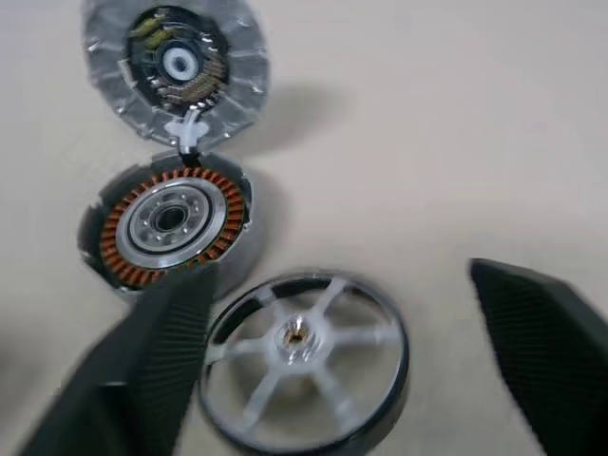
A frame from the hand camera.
Let me know the depth of the point at (334,407). Round it.

0.13 meters

Depth-wise, which is further back, the point at (177,407) or the point at (231,47)?

The point at (231,47)

From this vantage point, how far off is the point at (186,156)? Round it.

0.22 meters

camera to the point at (538,435) distance pls
Round it.

0.07 meters

The point at (144,26) and the point at (144,134): which is further from the camera?

The point at (144,134)

If I drew a straight line from the point at (177,407) to the point at (538,435), how long would it be? Round it.

0.07 meters

